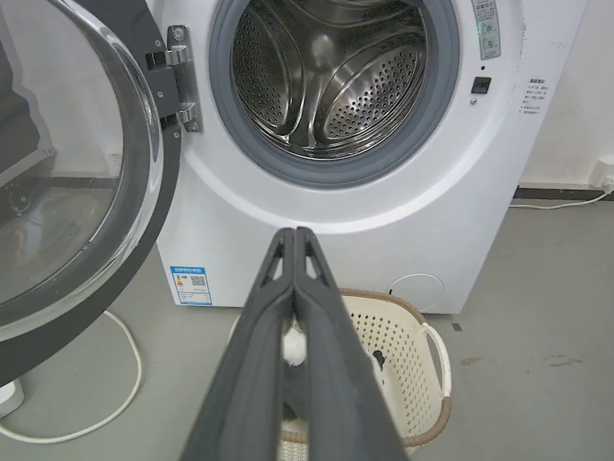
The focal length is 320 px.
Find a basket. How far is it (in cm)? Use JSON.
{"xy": [392, 328], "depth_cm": 56.5}
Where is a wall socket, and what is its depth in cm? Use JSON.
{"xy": [611, 166], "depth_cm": 102.3}
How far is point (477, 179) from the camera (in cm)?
49.8
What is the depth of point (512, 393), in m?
0.57
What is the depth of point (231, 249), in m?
0.60
